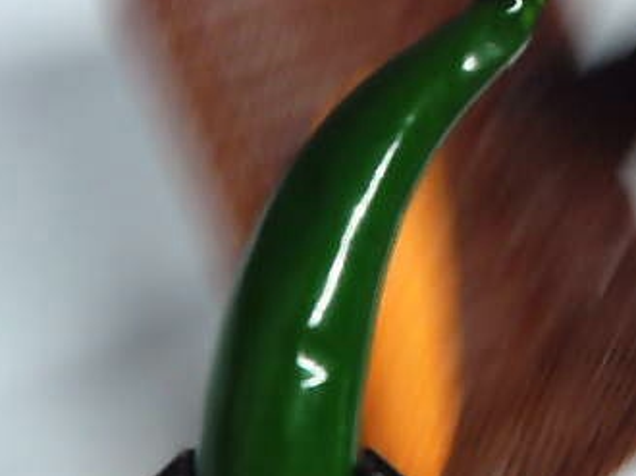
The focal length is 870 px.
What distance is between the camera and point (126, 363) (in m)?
0.425

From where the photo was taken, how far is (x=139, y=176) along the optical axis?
499 millimetres

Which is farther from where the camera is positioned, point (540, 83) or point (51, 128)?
point (51, 128)

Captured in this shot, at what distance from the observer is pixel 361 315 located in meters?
0.109

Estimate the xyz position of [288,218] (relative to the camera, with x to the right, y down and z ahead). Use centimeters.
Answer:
(-0.4, -0.2, 11.1)

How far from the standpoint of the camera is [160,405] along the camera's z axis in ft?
1.379

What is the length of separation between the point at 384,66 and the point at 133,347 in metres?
0.334

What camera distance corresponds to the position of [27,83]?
505 mm

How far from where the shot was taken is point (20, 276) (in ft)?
1.405

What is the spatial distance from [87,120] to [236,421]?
432 millimetres

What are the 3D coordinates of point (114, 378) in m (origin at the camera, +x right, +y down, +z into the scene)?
(-0.099, 0.068, 0.418)

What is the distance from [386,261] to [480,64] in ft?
0.106

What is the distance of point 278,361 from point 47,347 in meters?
0.334

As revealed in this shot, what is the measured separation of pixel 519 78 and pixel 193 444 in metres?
0.227

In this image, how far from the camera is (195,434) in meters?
0.419

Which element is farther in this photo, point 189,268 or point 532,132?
point 189,268

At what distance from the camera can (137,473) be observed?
1.296ft

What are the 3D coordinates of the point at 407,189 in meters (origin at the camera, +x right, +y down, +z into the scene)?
(0.012, -0.006, 0.117)

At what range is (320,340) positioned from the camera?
0.105 meters
